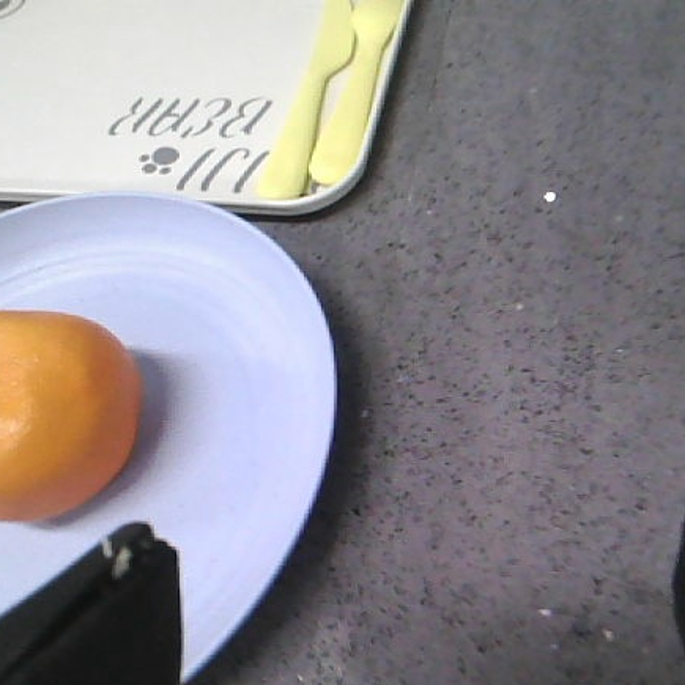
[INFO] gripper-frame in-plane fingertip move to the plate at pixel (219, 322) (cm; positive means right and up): -8.1, -2.6
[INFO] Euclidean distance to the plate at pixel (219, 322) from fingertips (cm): 22.1
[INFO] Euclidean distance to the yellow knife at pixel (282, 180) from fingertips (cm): 27.2
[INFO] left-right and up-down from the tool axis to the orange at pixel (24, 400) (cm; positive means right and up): -12.4, -2.7
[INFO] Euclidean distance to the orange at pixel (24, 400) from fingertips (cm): 17.9
